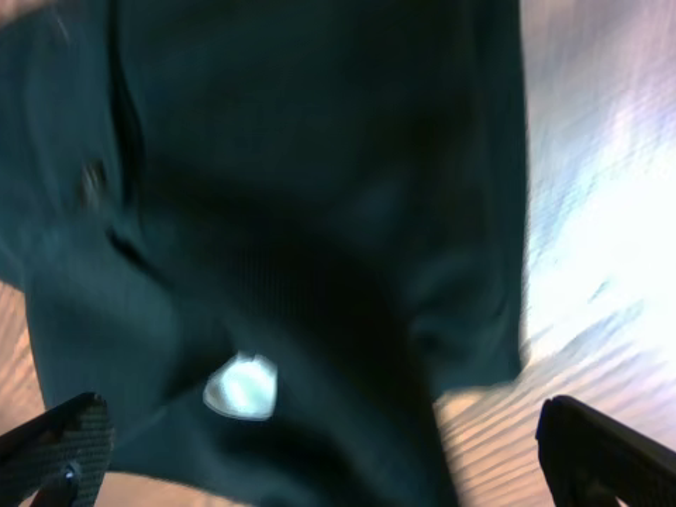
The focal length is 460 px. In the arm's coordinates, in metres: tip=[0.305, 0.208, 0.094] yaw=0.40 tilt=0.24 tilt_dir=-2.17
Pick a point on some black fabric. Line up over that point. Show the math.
Black fabric: at (223, 168)
Going straight down, the gripper lands at: (377, 209)
Error right in the picture: about -0.063 m
Error up in the picture: about 0.010 m
Picture right, in the arm's axes = (cos(yaw), sin(yaw)) = (cos(0.40), sin(0.40)) = (0.921, 0.389)
Picture up, in the arm's axes = (-sin(yaw), cos(yaw)) = (-0.389, 0.921)
Move = error right * picture right + error up * picture up = -0.063 * (0.921, 0.389) + 0.010 * (-0.389, 0.921) = (-0.062, -0.015) m
Goal = tip + move = (0.305, 0.208) + (-0.062, -0.015) = (0.243, 0.193) m
Distance to move = sqrt((-0.062)^2 + (-0.015)^2) = 0.064 m
Already lined up (within 0.02 m)? 0.064 >= 0.02, so no
